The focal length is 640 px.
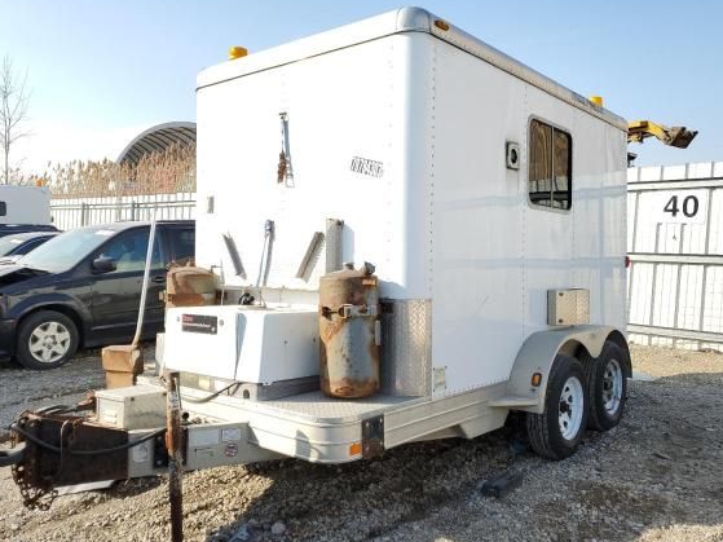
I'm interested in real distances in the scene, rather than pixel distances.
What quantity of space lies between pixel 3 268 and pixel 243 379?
17.6ft

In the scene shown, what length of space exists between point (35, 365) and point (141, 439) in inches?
192

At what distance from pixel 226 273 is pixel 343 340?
4.84ft

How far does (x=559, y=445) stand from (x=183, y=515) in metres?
2.68

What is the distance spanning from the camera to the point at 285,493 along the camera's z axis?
4.02 metres

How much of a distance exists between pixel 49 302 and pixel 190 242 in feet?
6.22

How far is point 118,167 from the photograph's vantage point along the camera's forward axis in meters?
27.1

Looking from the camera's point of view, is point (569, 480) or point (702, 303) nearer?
point (569, 480)

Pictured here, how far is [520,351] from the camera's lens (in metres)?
4.56

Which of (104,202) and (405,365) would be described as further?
(104,202)

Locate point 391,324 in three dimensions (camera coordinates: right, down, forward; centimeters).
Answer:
(17, 30, 368)

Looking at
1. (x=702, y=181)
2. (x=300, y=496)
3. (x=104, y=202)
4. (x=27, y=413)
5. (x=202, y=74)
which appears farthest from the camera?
(x=104, y=202)

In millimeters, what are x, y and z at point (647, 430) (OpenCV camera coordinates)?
(2554, 1422, 5739)

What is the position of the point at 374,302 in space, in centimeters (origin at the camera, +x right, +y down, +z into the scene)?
(7, 17, 355)

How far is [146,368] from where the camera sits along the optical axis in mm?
4562

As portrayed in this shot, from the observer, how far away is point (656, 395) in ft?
23.2

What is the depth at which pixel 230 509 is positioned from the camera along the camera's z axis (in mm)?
3815

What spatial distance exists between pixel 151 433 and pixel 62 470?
424 millimetres

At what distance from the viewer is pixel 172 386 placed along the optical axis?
315 cm

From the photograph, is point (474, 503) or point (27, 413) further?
point (474, 503)

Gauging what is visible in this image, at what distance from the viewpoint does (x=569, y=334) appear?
4.82 meters

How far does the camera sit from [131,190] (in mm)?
22891

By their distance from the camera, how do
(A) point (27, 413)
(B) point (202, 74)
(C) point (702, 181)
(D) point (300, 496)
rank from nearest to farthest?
(A) point (27, 413) → (D) point (300, 496) → (B) point (202, 74) → (C) point (702, 181)
